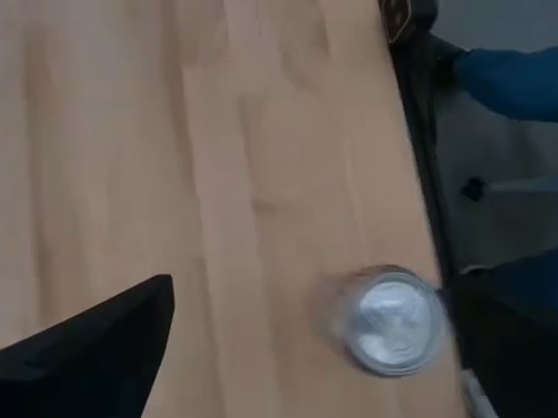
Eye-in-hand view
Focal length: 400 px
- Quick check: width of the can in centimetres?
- about 6 centimetres
